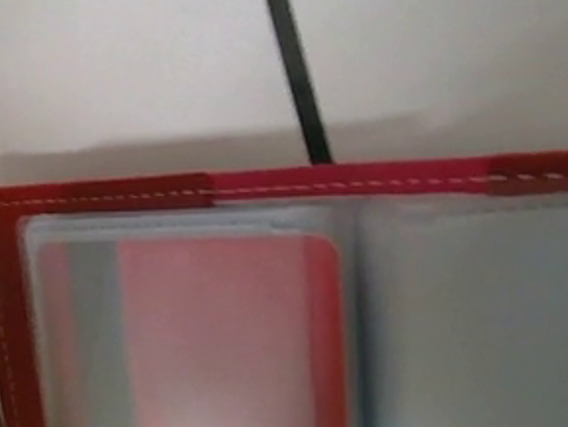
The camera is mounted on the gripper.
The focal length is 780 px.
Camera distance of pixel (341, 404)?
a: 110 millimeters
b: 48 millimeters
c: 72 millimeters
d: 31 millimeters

a

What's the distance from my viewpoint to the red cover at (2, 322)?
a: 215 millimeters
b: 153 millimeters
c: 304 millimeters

b

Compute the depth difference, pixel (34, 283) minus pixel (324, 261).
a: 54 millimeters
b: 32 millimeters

b

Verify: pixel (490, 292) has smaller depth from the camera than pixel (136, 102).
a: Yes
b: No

a

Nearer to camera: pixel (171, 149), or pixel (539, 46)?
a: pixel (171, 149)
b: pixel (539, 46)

b

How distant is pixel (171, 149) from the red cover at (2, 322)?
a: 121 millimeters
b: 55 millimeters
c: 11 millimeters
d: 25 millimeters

b

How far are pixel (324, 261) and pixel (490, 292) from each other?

22 millimeters.

